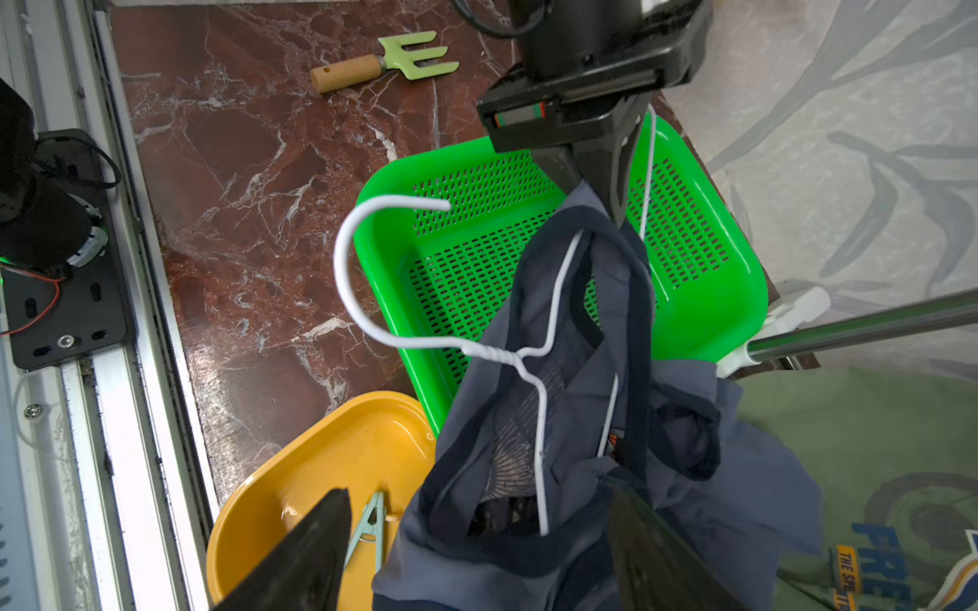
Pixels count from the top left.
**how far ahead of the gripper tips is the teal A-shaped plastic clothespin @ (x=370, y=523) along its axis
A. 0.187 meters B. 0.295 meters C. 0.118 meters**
C.

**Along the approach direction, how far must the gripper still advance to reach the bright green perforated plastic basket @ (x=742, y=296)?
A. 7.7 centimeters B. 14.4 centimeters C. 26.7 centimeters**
C.

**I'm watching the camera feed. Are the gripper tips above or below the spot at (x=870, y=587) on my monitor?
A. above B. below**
A.

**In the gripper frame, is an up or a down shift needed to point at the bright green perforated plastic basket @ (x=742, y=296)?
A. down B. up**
A.

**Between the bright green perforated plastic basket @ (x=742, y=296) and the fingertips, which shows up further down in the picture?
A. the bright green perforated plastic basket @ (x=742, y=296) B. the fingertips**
B.

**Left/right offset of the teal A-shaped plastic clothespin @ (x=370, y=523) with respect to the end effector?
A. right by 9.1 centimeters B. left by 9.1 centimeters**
B.

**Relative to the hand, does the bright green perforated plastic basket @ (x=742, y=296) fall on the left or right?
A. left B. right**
B.

